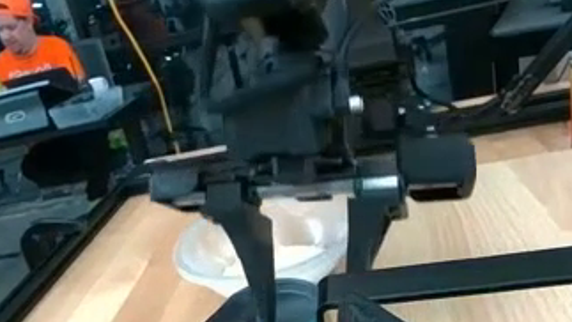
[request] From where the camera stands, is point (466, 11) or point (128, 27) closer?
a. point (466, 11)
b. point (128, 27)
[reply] a.
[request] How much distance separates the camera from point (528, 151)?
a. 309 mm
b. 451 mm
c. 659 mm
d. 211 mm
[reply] c.
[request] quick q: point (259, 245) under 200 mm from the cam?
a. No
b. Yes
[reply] a.
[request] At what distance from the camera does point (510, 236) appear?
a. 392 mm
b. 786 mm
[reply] a.
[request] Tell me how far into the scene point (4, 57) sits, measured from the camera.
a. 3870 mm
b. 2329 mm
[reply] b.
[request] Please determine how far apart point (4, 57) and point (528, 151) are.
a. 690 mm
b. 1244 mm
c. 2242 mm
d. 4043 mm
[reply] c.
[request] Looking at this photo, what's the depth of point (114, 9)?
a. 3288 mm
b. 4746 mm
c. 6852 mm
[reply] a.
